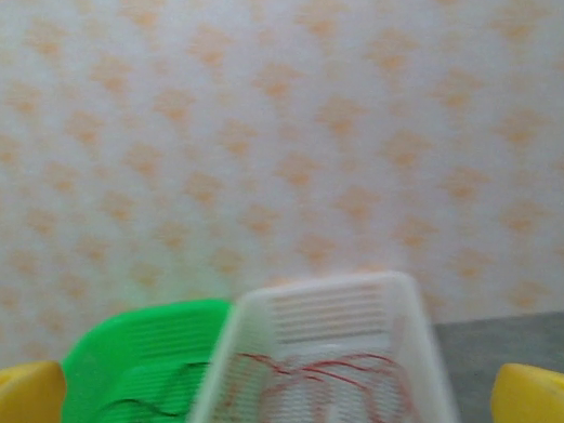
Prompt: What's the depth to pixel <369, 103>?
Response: 53.8 centimetres

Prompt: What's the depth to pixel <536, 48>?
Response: 48.7 centimetres

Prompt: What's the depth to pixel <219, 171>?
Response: 60.1 centimetres

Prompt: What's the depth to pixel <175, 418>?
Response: 58.5 centimetres

